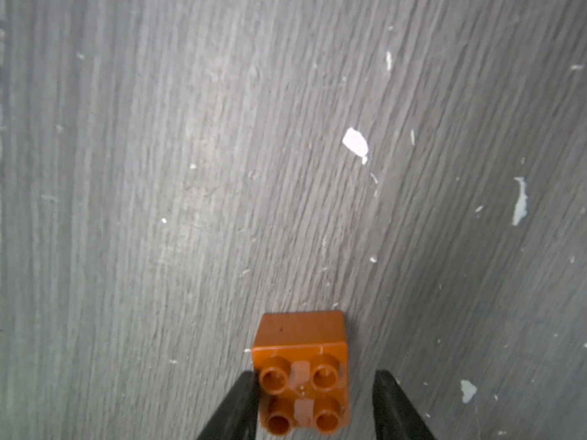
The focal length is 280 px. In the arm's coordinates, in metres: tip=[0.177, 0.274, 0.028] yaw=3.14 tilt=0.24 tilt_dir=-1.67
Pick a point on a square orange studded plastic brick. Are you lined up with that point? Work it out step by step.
Square orange studded plastic brick: pixel (299, 340)
Going straight down, the gripper lands at: (327, 383)
Offset right in the picture ≈ -0.009 m
Offset up in the picture ≈ 0.015 m
Picture right, in the arm's axes = (cos(yaw), sin(yaw)) = (cos(3.14), sin(3.14)) = (-1.000, 0.002)
Picture up, in the arm's axes = (-sin(yaw), cos(yaw)) = (-0.002, -1.000)
Move = offset right * picture right + offset up * picture up = -0.009 * (-1.000, 0.002) + 0.015 * (-0.002, -1.000) = (0.009, -0.015) m
Target = tip + move = (0.177, 0.274) + (0.009, -0.015) = (0.186, 0.259) m
Length of the move = sqrt(0.009^2 + (-0.015)^2) = 0.017 m
Lined up (within 0.02 m)? 0.017 < 0.02, so yes
